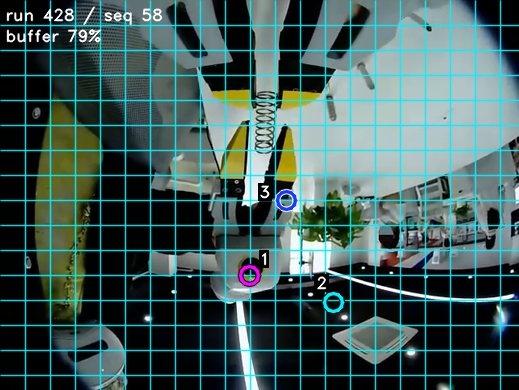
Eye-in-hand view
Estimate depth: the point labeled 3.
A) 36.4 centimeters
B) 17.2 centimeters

B

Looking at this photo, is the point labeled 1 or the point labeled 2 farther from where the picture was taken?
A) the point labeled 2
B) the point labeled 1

A

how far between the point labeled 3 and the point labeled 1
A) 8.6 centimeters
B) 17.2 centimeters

A

